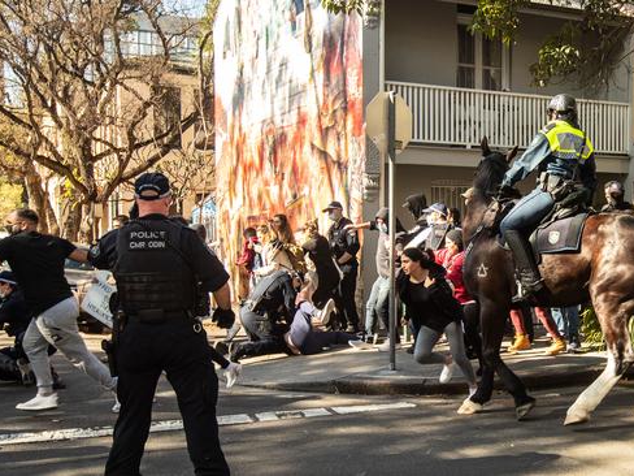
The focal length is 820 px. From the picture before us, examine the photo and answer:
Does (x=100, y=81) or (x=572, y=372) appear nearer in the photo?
(x=572, y=372)

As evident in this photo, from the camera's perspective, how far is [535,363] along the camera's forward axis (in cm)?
946

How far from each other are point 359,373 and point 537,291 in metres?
2.63

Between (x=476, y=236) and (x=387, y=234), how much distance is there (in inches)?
154

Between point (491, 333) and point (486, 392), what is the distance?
534 millimetres

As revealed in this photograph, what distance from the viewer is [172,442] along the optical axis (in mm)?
6344

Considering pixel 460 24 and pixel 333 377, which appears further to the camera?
pixel 460 24

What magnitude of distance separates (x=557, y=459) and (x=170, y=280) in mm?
3015

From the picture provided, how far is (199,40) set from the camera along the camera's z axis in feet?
81.8

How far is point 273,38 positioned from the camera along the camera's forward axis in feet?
62.0

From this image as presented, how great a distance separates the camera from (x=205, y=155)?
83.8ft

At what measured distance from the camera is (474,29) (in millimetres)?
11652

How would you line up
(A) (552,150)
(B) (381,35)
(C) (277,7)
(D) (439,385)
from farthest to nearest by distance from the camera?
1. (C) (277,7)
2. (B) (381,35)
3. (D) (439,385)
4. (A) (552,150)

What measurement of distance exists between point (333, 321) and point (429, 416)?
583 centimetres

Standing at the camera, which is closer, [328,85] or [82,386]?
[82,386]

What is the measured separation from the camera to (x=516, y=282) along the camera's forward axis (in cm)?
714

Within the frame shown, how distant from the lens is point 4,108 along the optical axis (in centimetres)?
2353

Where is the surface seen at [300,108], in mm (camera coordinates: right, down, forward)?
(-343, -2742, 17495)

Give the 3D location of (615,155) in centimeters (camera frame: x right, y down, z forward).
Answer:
(634, -175, 1740)

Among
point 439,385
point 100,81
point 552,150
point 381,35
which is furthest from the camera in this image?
point 100,81

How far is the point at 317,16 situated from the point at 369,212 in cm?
452

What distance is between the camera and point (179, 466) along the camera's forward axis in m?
5.67

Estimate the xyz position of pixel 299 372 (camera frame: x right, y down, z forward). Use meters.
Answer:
(-0.20, 1.53, 9.40)
